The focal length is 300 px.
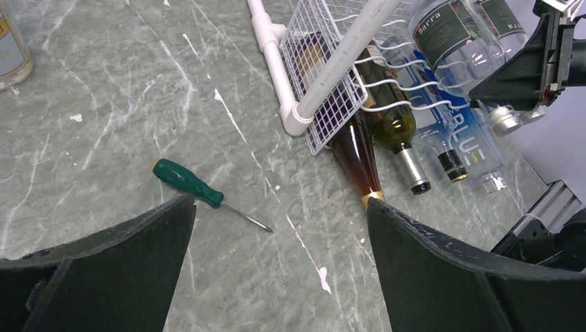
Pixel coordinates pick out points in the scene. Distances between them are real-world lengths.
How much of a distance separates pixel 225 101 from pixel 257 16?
17.8 centimetres

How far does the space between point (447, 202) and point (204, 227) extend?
0.412 m

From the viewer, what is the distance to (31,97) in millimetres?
345

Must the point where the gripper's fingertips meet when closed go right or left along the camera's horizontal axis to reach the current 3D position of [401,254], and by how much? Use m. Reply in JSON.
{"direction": "right", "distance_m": 0.044}

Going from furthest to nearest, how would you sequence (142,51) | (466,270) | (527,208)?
(527,208) > (142,51) > (466,270)

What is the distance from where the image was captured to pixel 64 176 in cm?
32.2

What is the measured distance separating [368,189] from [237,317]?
226 mm

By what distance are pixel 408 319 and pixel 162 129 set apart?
0.371m

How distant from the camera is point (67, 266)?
65mm

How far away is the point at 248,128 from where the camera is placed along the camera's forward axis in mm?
437

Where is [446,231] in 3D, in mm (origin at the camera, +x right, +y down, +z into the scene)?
(255, 105, 489)

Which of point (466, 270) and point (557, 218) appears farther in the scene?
point (557, 218)

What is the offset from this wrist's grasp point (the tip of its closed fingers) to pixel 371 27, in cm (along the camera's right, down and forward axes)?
(8.3, -15.3, 13.8)

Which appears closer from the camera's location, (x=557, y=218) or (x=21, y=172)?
(x=21, y=172)

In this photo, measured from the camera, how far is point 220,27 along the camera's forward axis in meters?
0.505

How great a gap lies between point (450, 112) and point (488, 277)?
0.560m

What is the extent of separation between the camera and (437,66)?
1.468ft

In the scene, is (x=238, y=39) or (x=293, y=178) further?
(x=238, y=39)

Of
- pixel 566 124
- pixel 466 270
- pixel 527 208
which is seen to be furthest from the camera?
pixel 566 124

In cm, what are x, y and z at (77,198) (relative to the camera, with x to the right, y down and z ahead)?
(-23.2, 3.3, 31.8)

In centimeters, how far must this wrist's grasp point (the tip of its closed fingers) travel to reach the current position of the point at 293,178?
27.8

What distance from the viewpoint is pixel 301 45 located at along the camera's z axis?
45.9cm

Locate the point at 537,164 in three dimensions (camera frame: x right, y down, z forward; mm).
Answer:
(585, -9, 702)

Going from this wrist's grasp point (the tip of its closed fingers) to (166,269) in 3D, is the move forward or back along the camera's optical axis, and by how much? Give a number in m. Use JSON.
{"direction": "back", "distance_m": 0.033}

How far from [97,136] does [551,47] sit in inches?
21.78

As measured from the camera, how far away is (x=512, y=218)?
56.8 centimetres

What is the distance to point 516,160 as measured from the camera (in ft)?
2.158
